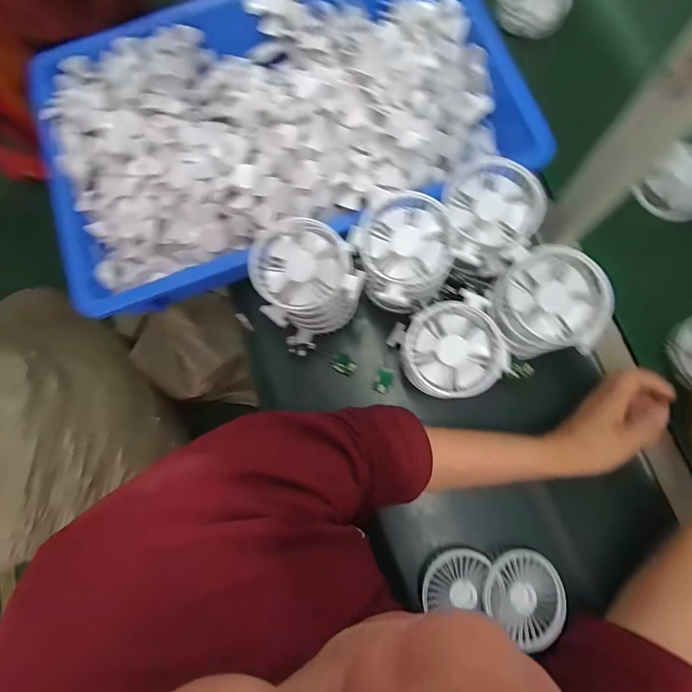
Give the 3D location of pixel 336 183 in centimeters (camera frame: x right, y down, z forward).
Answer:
(-1.1, -18.3, 43.2)

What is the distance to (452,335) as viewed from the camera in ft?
1.260

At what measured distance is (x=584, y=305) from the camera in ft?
1.179

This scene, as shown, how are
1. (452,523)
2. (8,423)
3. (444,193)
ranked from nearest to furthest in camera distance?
(444,193) < (452,523) < (8,423)

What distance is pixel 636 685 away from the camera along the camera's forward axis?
1.041 ft

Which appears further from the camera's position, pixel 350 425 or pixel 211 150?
pixel 211 150

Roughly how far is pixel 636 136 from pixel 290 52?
1.472 feet

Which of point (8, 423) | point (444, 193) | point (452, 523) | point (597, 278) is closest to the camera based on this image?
point (597, 278)

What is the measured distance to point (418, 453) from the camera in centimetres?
37.5

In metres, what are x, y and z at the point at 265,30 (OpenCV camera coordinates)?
(-0.109, -0.427, 0.520)

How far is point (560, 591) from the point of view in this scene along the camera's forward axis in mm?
410

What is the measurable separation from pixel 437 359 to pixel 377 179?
0.217 m

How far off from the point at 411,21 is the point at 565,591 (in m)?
0.704

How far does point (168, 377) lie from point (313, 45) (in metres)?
0.792

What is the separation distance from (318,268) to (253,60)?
36.0cm

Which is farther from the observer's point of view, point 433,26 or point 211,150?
point 433,26

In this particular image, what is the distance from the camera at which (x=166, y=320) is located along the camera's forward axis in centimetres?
93.8

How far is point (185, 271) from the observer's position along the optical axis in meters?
0.439

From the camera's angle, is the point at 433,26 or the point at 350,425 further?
the point at 433,26

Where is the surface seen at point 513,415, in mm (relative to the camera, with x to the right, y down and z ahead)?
(194, 81, 445)

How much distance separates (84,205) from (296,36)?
356 millimetres

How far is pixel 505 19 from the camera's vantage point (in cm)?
56.5

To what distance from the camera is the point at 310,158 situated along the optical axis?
0.441 meters
